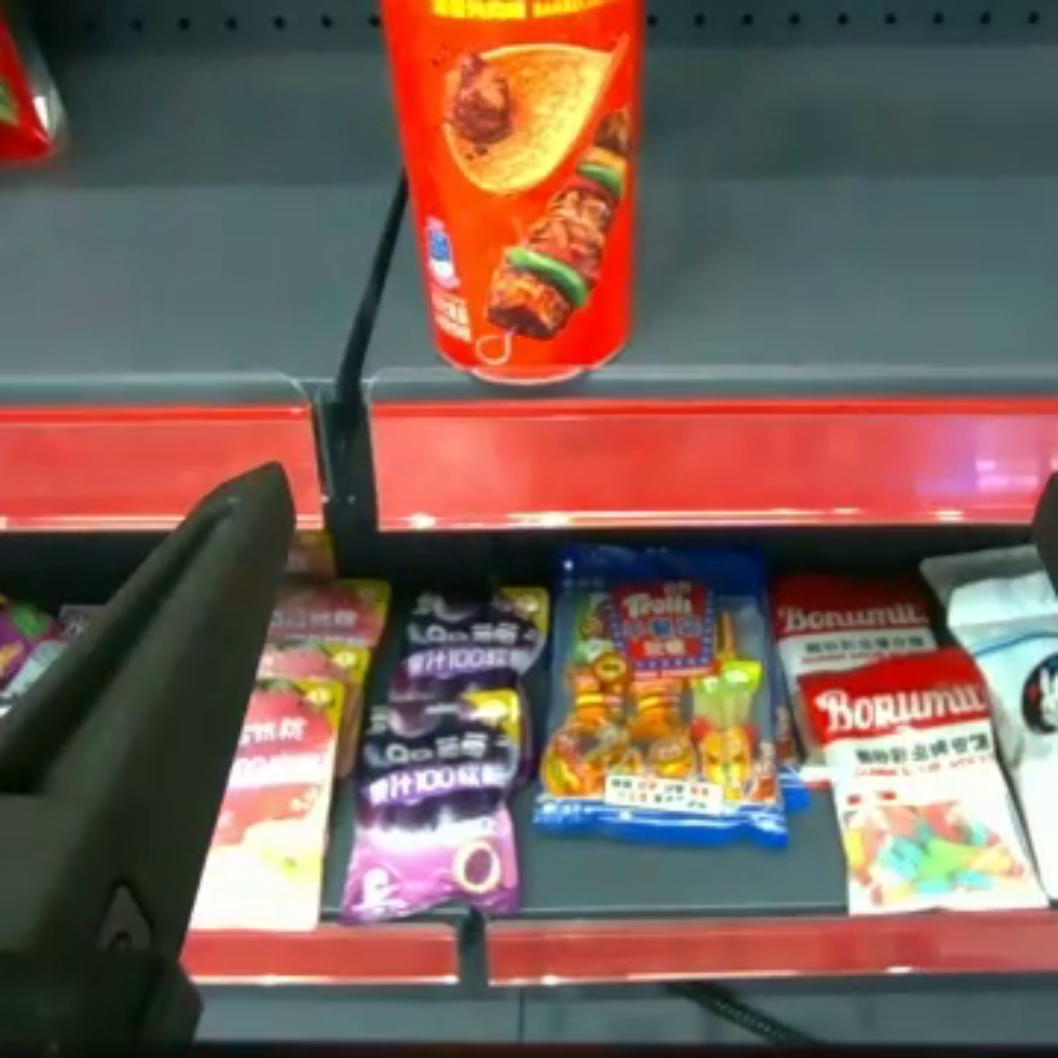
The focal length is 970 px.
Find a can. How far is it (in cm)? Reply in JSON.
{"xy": [512, 69], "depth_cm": 23.1}
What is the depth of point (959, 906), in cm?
59.6
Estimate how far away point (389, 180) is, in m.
0.39
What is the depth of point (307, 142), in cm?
42.2
